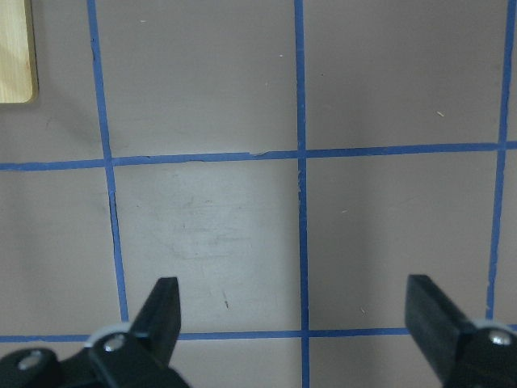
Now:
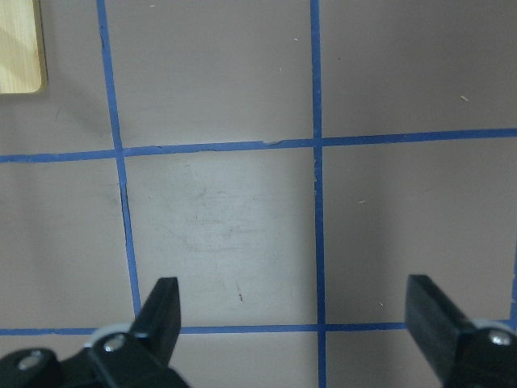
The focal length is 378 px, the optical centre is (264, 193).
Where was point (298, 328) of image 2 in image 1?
[282, 334]
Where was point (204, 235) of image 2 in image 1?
[191, 243]
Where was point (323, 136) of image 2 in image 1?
[307, 148]
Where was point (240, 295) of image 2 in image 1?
[226, 302]
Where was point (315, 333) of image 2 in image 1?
[299, 339]
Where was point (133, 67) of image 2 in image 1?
[123, 79]
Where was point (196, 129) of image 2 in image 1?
[184, 140]
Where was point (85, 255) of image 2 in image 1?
[73, 262]
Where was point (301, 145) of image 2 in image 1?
[286, 156]
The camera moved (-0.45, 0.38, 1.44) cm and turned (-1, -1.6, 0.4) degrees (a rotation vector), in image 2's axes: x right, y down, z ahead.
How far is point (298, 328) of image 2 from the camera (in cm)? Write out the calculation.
In image 1: (282, 334)
Lens distortion: small
Without the rotation = (282, 334) rotated by (1, 1.6, -0.4) degrees = (293, 327)
Shift in x = 293 − 298 = -5 px, too small to triangulate
Estimated depth ≈ 48.6 cm
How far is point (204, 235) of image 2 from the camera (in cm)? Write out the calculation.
In image 1: (191, 243)
Lens distortion: small
Without the rotation = (191, 243) rotated by (1, 1.6, -0.4) degrees = (202, 237)
Shift in x = 202 − 204 = -2 px, too small to triangulate
Estimated depth ≈ 46.9 cm
